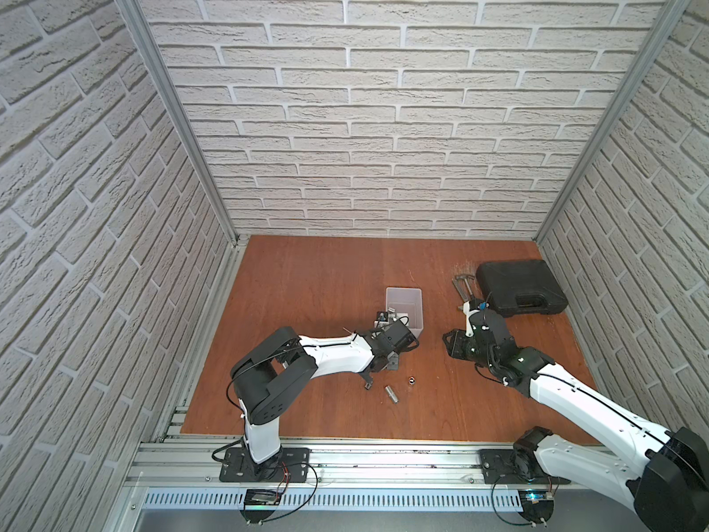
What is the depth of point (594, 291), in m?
0.965
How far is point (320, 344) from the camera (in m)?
0.555
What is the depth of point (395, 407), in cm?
84.2
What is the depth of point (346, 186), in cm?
110.0
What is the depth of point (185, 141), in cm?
93.3
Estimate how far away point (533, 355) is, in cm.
60.0
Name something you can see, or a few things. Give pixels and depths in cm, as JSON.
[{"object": "long silver socket", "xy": [389, 391], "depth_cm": 86.0}, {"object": "aluminium base rail", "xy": [410, 477], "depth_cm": 74.8}, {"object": "black plastic tool case", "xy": [507, 287], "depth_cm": 101.4}, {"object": "aluminium frame rail", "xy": [118, 508], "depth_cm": 70.8}]
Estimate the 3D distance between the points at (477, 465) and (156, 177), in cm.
106.7
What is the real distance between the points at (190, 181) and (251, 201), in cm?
20.6
